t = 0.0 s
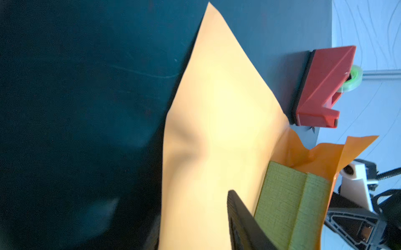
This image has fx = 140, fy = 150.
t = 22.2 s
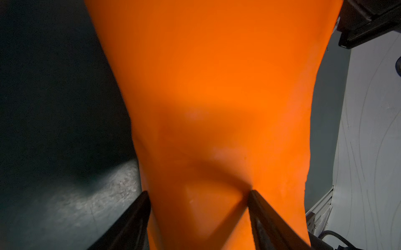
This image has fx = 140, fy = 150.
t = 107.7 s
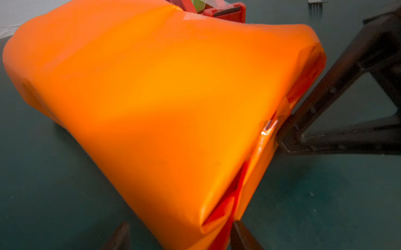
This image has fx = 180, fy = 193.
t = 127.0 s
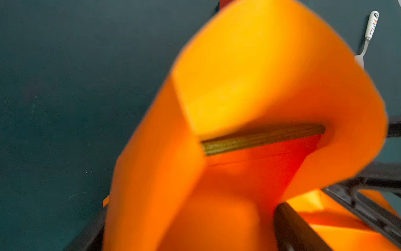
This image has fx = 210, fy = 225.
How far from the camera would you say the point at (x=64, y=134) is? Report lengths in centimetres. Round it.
About 19 centimeters.
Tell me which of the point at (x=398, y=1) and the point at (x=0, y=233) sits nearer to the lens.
It's the point at (x=0, y=233).
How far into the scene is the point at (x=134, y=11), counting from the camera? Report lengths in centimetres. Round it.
I'd estimate 24 centimeters.
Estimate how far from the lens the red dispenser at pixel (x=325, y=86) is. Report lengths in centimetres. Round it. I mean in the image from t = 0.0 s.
I'd estimate 26 centimeters.
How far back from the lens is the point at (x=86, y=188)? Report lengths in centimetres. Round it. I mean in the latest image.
The depth is 19 centimeters.
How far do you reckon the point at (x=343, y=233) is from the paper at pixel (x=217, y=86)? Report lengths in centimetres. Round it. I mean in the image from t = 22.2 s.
roughly 81 centimeters
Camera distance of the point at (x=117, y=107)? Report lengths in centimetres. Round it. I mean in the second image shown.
It's roughly 11 centimeters from the lens.
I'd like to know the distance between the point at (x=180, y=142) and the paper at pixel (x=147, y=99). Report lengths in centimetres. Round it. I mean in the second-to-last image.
Around 3 centimeters, point to point.
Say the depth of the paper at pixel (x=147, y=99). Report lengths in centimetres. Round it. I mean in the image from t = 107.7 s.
Estimated at 9 centimeters.
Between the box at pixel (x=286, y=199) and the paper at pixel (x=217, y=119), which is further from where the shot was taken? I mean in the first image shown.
The more distant is the box.
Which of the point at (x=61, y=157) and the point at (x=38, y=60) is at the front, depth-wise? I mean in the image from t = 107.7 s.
I'd say the point at (x=38, y=60).
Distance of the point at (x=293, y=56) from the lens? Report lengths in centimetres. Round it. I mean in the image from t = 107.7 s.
Close to 11 centimeters.
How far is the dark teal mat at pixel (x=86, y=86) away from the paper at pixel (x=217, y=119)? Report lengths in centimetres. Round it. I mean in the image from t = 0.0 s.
I get 9 centimeters.
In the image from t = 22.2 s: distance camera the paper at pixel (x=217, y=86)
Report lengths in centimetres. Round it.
6 centimeters from the camera.
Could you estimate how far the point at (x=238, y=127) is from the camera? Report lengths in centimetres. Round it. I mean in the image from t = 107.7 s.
Close to 8 centimeters.
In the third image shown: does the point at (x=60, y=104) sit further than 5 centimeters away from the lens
Yep.
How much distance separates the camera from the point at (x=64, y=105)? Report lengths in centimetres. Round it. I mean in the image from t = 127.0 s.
About 20 centimeters from the camera.
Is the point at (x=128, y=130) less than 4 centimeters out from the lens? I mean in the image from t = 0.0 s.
Nope.
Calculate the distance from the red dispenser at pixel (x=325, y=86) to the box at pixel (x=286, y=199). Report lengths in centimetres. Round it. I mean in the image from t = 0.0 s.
Straight line: 21 centimeters.
